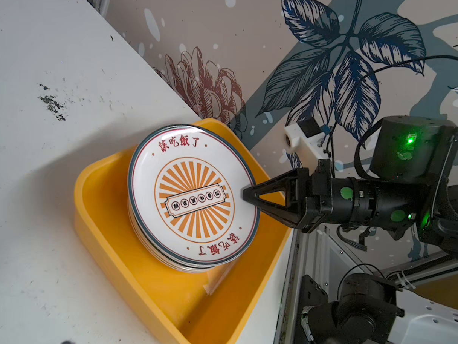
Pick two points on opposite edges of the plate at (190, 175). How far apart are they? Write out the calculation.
True size ~ 18.3 cm
Opposite edges: (181, 124), (203, 268)
Size in the image = sqrt((203 - 181)**2 + (268 - 124)**2) = 146 px
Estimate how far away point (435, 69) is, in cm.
43.7
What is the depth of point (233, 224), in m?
0.350
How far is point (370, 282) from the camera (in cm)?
38.7
